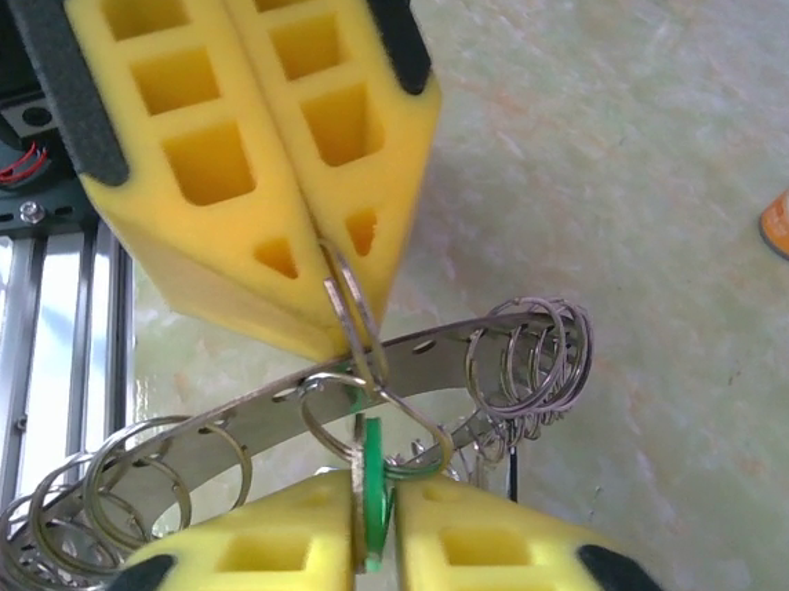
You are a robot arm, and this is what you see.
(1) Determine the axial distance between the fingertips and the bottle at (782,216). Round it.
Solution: 26 cm
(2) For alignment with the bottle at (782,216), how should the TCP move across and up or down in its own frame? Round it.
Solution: 27 cm to the right, 3 cm down
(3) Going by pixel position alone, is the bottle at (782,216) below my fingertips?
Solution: no
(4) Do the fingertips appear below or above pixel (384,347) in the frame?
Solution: below
